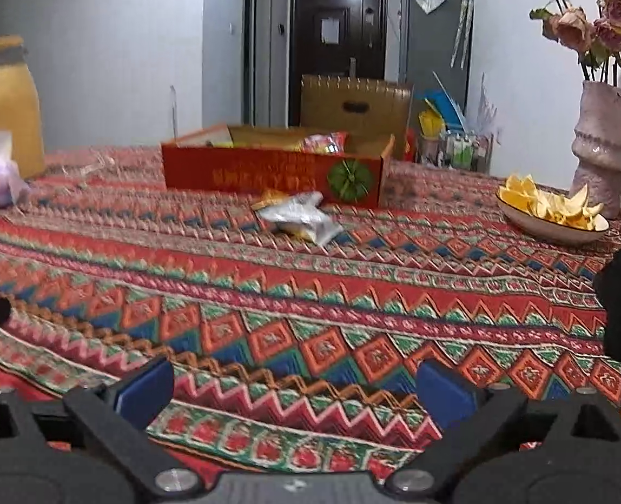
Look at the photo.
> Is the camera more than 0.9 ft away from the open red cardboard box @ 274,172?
yes
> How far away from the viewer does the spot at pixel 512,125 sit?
~5.1 ft
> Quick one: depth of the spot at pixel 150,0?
~8.3 ft
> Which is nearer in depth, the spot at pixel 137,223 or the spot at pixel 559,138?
the spot at pixel 137,223
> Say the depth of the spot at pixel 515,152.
~5.0 ft
